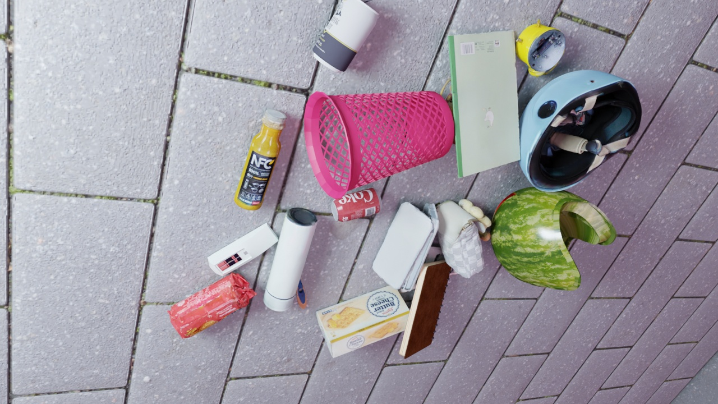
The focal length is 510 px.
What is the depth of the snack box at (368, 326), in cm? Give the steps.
Edges: (323, 336), (407, 303)
Actual size ≈ 21.4 cm
Size in the image = √((407 − 323)² + (336 − 303)²) = 90 px
Distance = focal length × actual size ÷ size in the image = 510 × 21.4 ÷ 90 = 121.3 cm
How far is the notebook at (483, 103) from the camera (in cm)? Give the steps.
Edges: (481, 33), (489, 169)
Actual size ≈ 25.5 cm
Size in the image = √((489 − 481)² + (169 − 33)²) = 136 px
Distance = focal length × actual size ÷ size in the image = 510 × 25.5 ÷ 136 = 95.6 cm
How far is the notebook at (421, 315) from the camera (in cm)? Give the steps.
Edges: (435, 261), (411, 355)
Actual size ≈ 23.5 cm
Size in the image = √((435 − 411)² + (355 − 261)²) = 97 px
Distance = focal length × actual size ÷ size in the image = 510 × 23.5 ÷ 97 = 123.6 cm
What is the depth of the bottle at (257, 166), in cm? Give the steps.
Edges: (276, 110), (245, 209)
Actual size ≈ 18.6 cm
Size in the image = √((276 − 245)² + (209 − 110)²) = 104 px
Distance = focal length × actual size ÷ size in the image = 510 × 18.6 ÷ 104 = 91.2 cm
